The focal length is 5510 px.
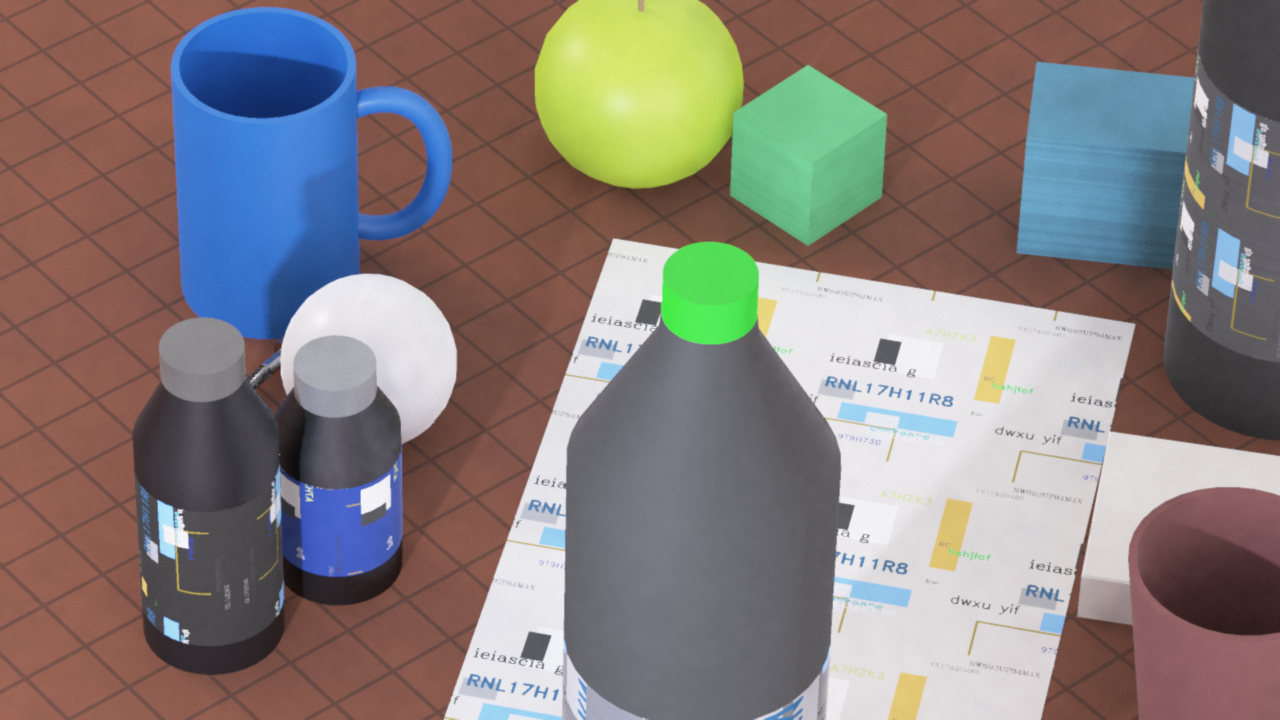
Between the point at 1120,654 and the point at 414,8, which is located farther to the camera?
the point at 414,8

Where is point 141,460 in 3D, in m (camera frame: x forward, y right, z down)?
(1.952, -0.177, 0.036)

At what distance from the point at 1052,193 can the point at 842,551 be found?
19.4 centimetres

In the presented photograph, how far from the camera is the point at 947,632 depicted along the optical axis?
203.1 cm

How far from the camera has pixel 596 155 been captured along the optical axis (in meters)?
2.178

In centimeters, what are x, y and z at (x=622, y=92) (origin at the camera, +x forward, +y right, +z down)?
(216.2, -0.7, -10.5)

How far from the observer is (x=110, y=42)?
7.472 feet

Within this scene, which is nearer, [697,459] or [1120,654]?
[697,459]

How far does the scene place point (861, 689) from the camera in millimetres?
2008

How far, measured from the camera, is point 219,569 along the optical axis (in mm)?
1972

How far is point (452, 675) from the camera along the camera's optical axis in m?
2.010

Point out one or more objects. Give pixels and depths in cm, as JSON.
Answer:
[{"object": "bottle", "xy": [701, 519], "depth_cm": 172.3}, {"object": "mug", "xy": [279, 164], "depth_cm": 208.5}]

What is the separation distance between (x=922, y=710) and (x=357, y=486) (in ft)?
0.724

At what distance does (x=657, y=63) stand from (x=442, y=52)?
14.5cm

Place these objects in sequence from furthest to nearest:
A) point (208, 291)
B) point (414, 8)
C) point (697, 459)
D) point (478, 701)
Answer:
1. point (414, 8)
2. point (208, 291)
3. point (478, 701)
4. point (697, 459)

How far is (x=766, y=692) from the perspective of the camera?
1775 mm

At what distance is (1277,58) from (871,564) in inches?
9.58

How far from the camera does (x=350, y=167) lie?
2.115m
